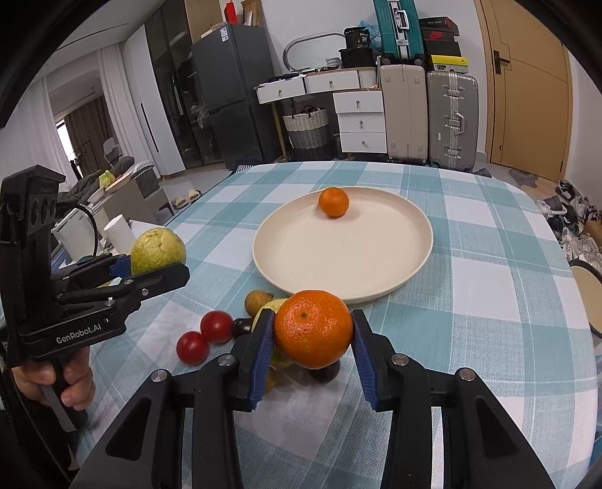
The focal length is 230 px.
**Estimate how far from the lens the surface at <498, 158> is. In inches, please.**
79.1

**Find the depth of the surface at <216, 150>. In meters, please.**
2.769

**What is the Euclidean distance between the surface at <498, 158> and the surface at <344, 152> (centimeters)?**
208.6

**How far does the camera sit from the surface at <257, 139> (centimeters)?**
229.3

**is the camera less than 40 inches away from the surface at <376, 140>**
No

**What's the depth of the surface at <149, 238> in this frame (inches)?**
6.1

